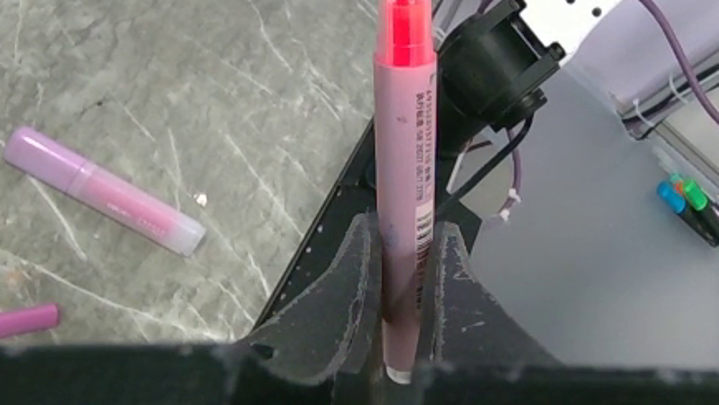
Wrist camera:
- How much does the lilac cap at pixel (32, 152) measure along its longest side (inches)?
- around 1.6 in
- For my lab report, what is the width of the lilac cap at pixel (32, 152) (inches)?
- around 0.9 in
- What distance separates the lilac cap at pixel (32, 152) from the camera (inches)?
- around 14.2 in
